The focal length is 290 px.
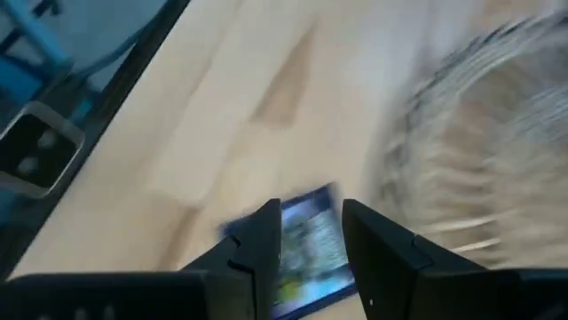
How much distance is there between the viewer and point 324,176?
202 millimetres

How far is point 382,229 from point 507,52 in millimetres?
258

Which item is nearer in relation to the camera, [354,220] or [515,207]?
[354,220]

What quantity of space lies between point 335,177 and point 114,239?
0.154 meters

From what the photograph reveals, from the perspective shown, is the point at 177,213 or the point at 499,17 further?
the point at 499,17

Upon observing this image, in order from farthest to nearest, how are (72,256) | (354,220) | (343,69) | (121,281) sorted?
1. (343,69)
2. (72,256)
3. (354,220)
4. (121,281)

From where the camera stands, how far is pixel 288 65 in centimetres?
25.3

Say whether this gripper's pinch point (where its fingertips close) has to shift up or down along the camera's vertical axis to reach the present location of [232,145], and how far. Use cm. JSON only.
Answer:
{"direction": "up", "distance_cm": 3.0}

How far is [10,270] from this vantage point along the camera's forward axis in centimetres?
17.7

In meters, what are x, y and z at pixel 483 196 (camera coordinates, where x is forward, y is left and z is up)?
(0.188, -0.129, -0.024)

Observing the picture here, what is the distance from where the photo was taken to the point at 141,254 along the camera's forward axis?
183 millimetres

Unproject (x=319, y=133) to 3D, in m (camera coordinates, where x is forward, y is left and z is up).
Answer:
(0.219, -0.025, 0.020)

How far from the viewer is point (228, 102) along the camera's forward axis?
0.237 m

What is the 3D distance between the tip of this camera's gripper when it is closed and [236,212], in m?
0.097

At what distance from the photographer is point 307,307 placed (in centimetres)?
16.5

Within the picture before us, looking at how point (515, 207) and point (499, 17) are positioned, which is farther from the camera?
point (499, 17)

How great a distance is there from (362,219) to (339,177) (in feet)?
0.382

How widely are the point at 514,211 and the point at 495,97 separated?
0.094m

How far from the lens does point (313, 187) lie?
198 mm

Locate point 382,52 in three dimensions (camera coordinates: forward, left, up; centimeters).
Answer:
(25.4, -8.5, 9.6)

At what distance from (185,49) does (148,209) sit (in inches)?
6.07

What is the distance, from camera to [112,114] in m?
0.231

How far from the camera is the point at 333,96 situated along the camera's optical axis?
0.235 m

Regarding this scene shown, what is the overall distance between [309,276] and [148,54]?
9.33 inches

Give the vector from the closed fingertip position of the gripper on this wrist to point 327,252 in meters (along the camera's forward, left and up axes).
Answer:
(0.069, -0.014, -0.038)

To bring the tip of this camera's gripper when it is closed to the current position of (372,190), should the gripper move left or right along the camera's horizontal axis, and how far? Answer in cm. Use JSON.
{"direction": "right", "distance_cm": 4.6}

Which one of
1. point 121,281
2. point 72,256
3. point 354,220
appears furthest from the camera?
point 72,256
